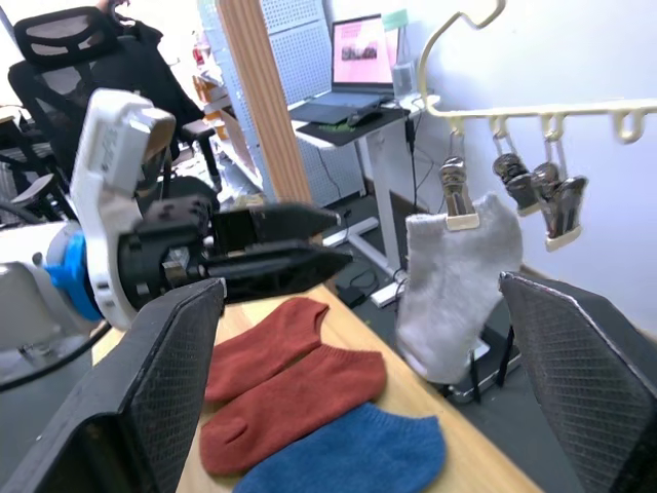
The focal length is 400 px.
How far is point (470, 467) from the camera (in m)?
0.31
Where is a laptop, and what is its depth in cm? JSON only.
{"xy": [363, 48], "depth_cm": 134.5}
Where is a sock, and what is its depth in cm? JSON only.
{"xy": [334, 379], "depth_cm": 40.0}
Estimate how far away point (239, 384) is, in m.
0.41
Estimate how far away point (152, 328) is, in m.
0.07
